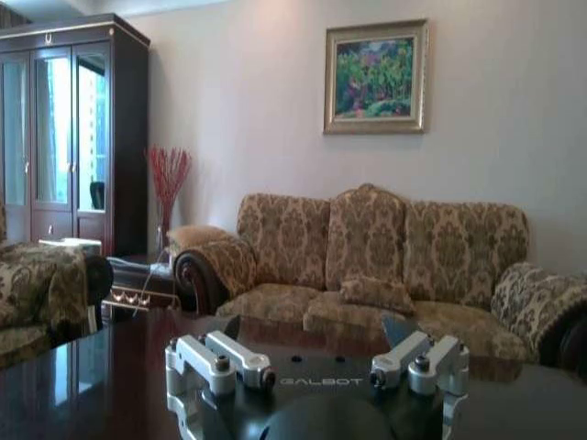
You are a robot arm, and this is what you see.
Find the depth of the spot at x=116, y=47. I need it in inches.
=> 100.9
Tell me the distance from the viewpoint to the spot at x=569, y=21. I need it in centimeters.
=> 202.7
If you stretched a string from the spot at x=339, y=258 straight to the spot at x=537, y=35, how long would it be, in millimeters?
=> 1819
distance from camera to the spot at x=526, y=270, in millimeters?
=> 1680
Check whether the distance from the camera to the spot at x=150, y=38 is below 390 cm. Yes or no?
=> yes
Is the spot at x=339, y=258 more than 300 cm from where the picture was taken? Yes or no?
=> no
